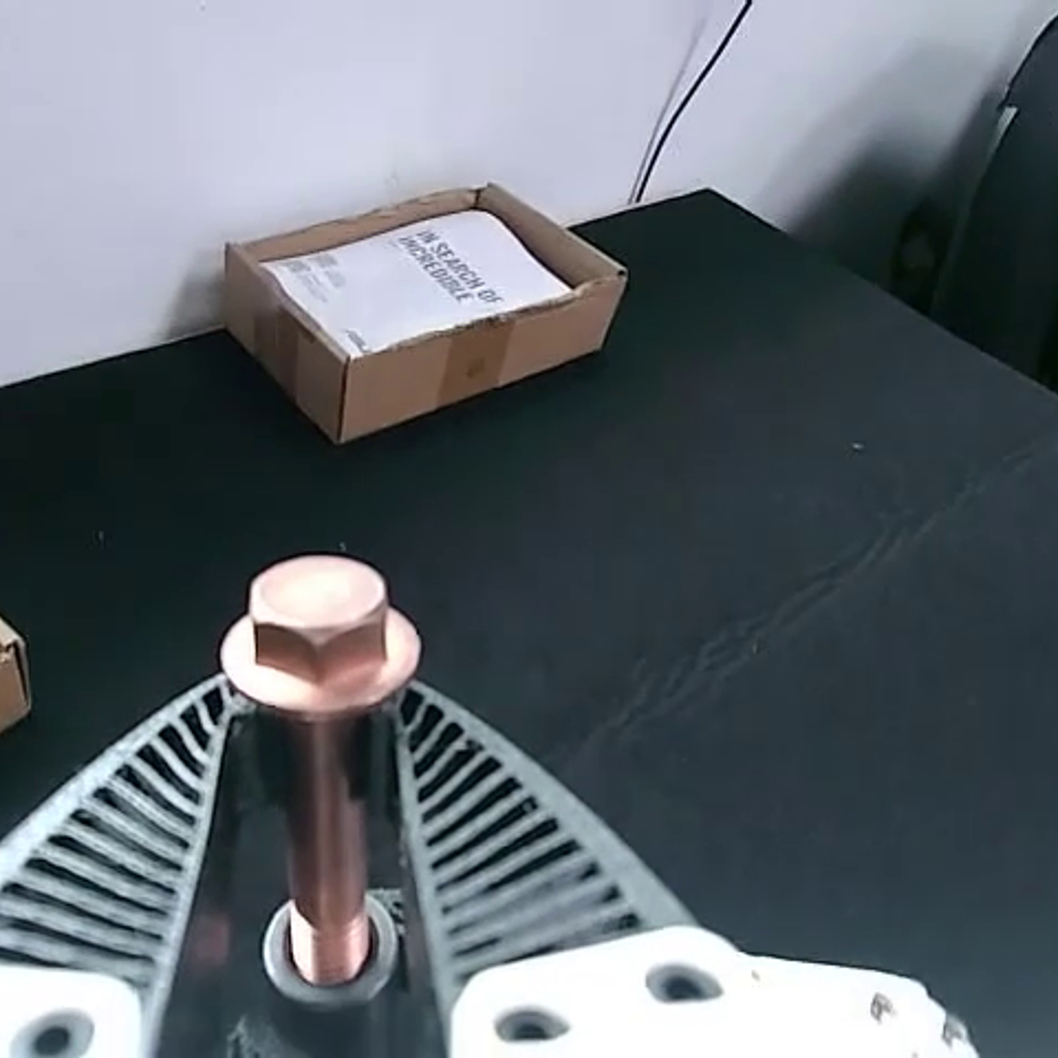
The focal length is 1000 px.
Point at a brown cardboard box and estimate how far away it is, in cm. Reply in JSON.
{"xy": [375, 391], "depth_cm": 46.7}
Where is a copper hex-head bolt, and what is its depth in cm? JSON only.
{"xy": [320, 651], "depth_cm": 11.3}
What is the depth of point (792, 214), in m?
0.893
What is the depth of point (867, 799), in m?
0.393
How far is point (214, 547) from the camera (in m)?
0.429
